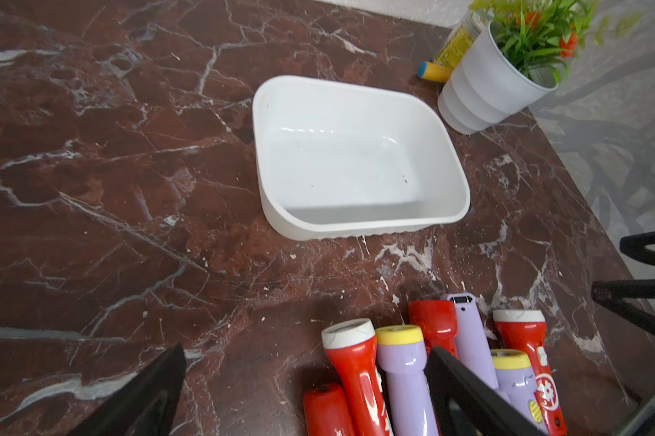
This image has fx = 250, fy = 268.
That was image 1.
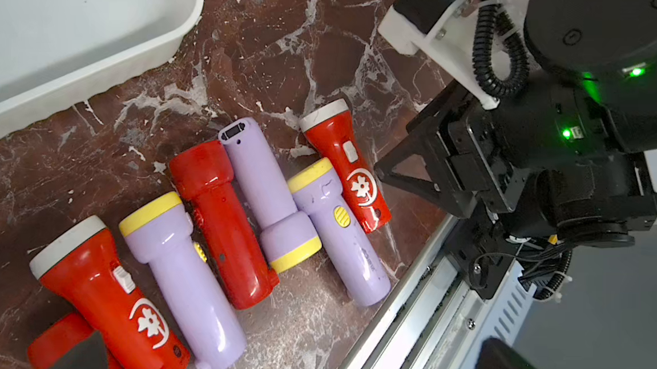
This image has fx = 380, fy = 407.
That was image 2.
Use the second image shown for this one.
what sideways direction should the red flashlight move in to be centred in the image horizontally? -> right
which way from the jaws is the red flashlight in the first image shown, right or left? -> right
